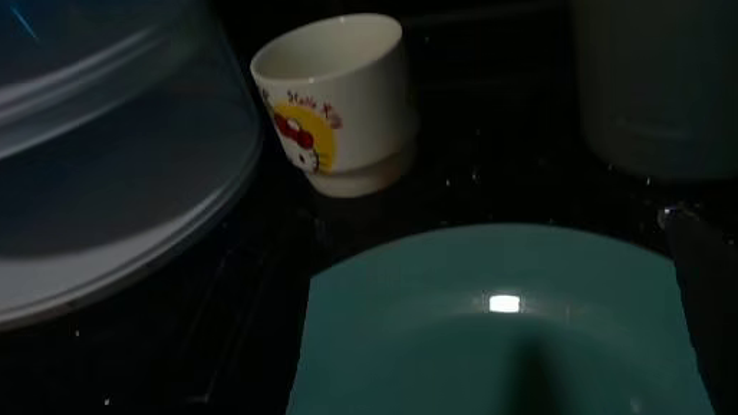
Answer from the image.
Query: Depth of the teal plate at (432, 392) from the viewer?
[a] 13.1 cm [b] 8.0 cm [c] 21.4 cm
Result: c
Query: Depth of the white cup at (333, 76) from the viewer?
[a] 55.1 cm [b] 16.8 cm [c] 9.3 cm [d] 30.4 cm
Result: d
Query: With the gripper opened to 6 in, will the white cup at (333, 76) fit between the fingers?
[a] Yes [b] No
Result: a
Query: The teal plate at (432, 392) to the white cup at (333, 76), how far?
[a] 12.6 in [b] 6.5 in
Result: b
